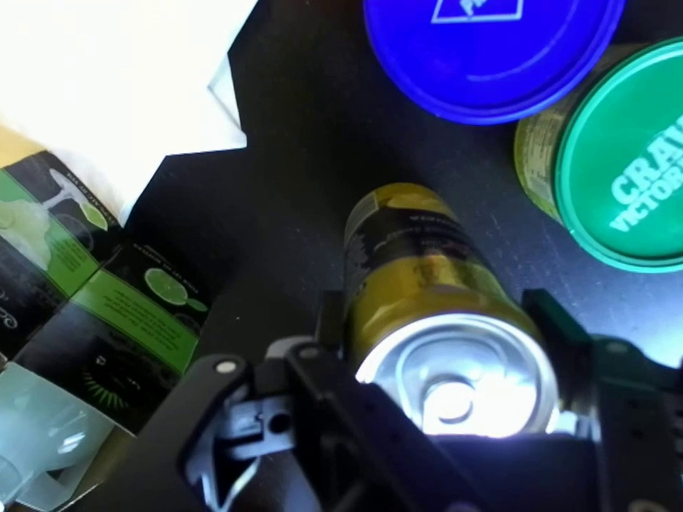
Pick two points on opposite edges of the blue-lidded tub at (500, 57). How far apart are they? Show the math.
Physical size ≈ 7.4 cm
Opposite edges: (380, 62), (595, 62)
Apparent size = 595 - 380 = 215 px
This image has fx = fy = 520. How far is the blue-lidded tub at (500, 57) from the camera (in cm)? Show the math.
Depth = focal length × physical size / apparent size = 520 × 7.4 / 215 = 17.9 cm
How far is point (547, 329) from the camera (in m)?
0.145
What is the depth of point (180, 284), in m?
0.270
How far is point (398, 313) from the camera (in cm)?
13.6
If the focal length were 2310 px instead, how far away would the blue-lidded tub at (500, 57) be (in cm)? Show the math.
Depth = focal length × physical size / apparent size = 2310 × 7.4 / 215 = 79.5 cm
